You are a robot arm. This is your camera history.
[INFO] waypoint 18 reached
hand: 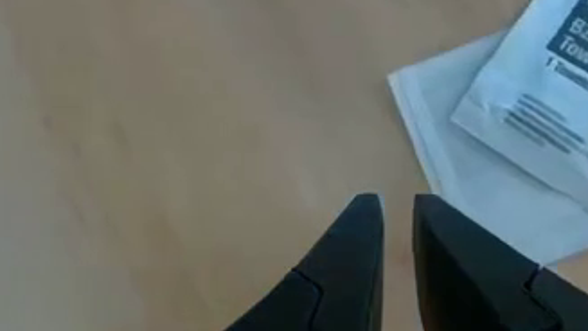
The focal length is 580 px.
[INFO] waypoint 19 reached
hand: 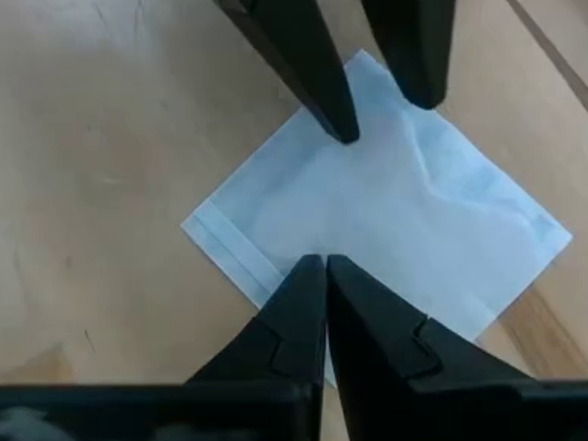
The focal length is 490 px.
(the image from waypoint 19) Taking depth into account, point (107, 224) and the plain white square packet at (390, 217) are 6.1 cm apart.
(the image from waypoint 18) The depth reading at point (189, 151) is 15.0 cm.
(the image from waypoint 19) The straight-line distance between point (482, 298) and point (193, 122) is 7.2 cm.
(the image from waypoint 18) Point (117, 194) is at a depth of 15.3 cm.
